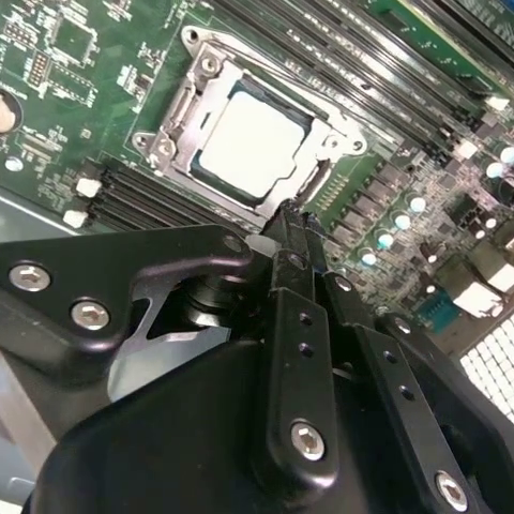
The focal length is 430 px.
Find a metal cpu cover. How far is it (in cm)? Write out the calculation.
Pixel: (233, 139)
Opposite edges: (212, 200), (281, 91)
Size in the image = √((281 − 212)² + (200 − 91)²) = 129 px
Actual size ≈ 6.7 cm
Depth = focal length × actual size ÷ size in the image = 430 × 6.7 ÷ 129 = 22.3 cm
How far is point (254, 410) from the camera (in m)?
0.070
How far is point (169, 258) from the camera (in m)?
0.093
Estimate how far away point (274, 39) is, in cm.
18.8
